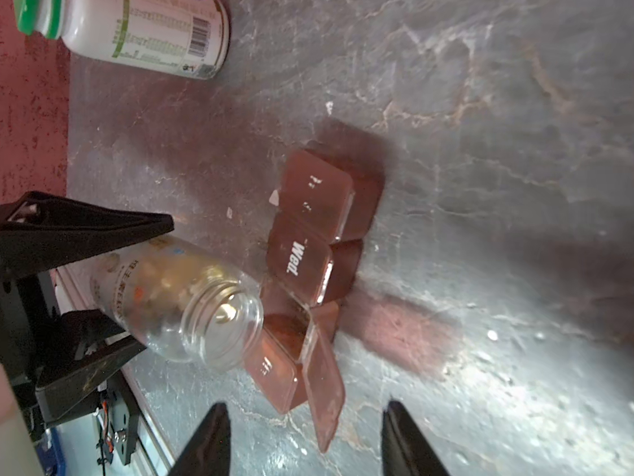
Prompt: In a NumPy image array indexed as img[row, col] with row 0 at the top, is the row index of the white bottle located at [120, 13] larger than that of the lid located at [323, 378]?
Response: no

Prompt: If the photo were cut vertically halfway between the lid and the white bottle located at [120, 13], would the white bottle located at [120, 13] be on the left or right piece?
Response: left

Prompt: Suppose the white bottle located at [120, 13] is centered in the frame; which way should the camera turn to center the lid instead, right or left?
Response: right

